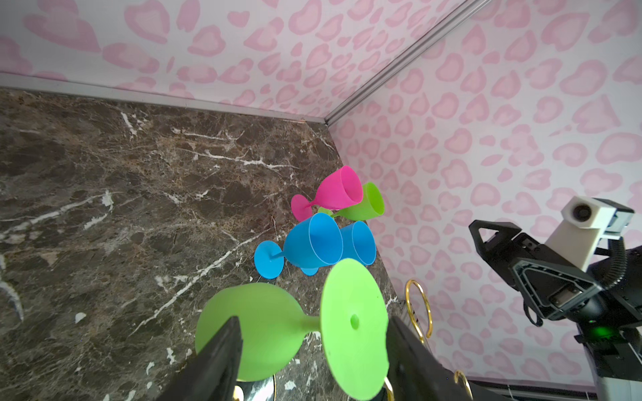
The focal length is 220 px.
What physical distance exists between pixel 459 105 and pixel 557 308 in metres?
0.578

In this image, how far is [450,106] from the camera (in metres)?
0.680

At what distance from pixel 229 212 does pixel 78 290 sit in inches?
8.94

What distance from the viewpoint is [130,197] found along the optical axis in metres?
0.341

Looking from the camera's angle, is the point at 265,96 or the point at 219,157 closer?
the point at 219,157

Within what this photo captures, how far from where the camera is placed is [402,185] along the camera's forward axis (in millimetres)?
810

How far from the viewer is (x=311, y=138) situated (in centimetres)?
74.7

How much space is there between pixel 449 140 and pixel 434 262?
1.286 feet

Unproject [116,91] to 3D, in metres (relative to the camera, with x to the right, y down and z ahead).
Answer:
(-0.328, -0.171, 0.376)

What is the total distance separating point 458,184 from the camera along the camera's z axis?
0.709m

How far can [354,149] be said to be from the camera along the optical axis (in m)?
0.891

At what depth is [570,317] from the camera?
12.79 inches

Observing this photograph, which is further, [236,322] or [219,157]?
[219,157]

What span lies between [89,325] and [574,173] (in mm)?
990

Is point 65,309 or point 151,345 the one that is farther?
point 151,345

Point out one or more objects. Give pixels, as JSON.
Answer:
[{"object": "glass", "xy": [263, 330]}]

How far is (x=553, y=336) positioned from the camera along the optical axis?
2.089 ft

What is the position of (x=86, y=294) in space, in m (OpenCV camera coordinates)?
(-0.278, 0.108, 0.276)
